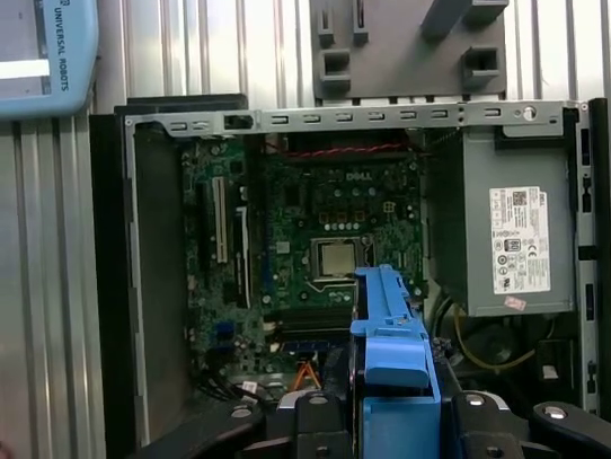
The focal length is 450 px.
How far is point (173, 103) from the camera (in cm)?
32.8
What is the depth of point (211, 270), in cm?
45.5
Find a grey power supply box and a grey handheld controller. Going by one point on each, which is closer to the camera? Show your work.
Grey power supply box: pixel (520, 234), depth ≈ 32.6 cm
Grey handheld controller: pixel (45, 20), depth ≈ 42.5 cm
Comparison: 32.6 < 42.5
Closer: grey power supply box
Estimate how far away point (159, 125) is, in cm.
30.6
